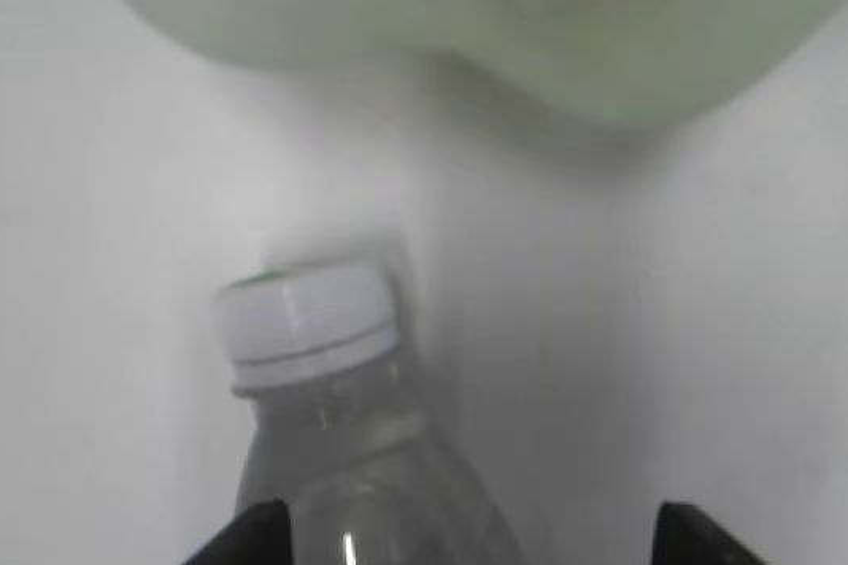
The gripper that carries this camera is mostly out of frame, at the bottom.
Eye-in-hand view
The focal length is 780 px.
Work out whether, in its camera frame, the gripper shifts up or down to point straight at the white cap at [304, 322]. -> up
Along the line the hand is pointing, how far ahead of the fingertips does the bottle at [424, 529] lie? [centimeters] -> roughly 3.8 cm
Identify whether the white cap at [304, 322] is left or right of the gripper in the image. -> left
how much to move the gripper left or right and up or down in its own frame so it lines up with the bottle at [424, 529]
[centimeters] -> 0.8 cm to the left / 2.1 cm down
